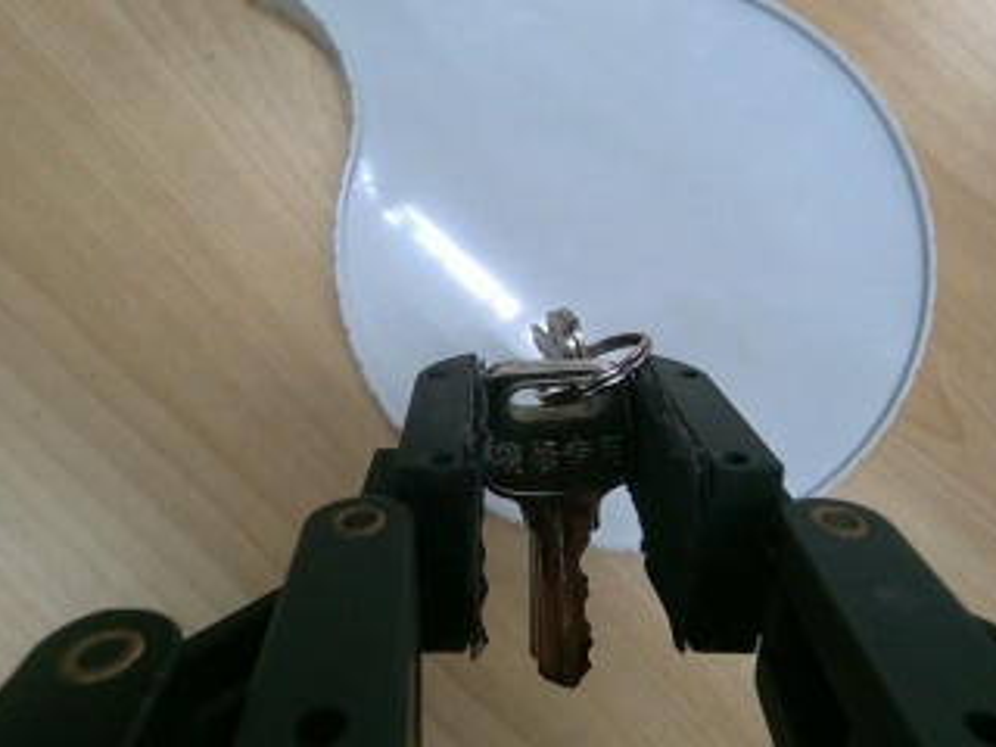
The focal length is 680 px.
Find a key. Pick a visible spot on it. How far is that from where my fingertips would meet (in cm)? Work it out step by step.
Where the fingertips would meet: at (553, 412), depth ≈ 11.2 cm
Key: at (558, 465), depth ≈ 10.0 cm
Forward = object depth - fingertip depth = 10.0 - 11.2 = -1.2 cm
Right of the fingertips ≈ 0.0 cm
Down from the fingertips ≈ 0.7 cm
Distance = sqrt(forward^2 + right^2 + down^2) = sqrt((-1.2)^2 + 0.0^2 + 0.7^2) = 1.4 cm
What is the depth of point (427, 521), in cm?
7.7
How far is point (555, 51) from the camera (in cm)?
19.8
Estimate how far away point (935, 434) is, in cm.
19.8
